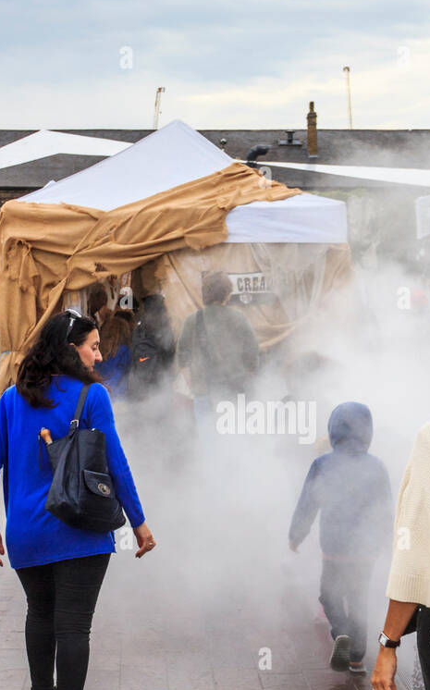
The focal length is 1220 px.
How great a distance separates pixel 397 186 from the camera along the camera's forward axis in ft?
56.4

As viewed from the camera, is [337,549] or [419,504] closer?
[419,504]

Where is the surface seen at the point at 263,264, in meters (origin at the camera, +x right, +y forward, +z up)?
(0.40, 10.32, 0.67)

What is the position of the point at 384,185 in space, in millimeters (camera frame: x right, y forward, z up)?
(2450, 17841, 2297)

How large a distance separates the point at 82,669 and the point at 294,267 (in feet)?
20.2

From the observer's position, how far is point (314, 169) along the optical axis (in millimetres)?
15420

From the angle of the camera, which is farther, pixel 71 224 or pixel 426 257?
pixel 426 257

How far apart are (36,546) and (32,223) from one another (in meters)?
5.57

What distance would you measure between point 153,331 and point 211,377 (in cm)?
91

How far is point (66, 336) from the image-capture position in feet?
15.4

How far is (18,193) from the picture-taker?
197 ft

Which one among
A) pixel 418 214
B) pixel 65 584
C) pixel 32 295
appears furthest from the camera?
pixel 418 214

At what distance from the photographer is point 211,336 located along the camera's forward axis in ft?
29.8

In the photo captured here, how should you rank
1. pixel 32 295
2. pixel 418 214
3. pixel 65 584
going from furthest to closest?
pixel 418 214
pixel 32 295
pixel 65 584

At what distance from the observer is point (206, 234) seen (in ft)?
32.3

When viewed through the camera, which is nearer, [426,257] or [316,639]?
[316,639]

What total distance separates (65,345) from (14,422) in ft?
1.15

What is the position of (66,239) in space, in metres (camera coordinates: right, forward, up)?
(-1.17, 9.76, 0.82)

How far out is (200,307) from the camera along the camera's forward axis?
33.4 ft

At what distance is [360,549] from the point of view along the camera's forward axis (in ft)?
19.2

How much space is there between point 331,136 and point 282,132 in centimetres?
276

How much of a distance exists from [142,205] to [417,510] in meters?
7.06

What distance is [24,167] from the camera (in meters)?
59.8
